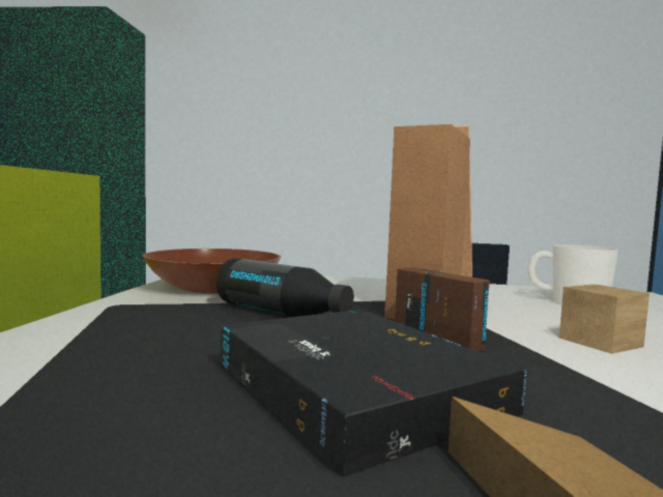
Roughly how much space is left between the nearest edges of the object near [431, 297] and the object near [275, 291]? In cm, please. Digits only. 4.7
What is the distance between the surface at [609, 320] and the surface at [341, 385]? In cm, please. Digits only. 30.7
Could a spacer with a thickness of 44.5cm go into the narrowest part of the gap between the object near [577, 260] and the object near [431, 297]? No.
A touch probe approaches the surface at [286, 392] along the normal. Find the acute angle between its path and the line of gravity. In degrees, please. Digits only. 90
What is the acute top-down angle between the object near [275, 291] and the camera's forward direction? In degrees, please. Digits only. 56
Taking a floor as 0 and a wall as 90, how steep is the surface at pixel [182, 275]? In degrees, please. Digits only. 51
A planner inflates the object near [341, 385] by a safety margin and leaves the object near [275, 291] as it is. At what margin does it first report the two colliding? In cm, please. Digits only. 4.2
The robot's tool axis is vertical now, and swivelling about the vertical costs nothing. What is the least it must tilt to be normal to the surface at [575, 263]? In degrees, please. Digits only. 86
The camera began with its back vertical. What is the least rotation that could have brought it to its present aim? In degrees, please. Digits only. 5
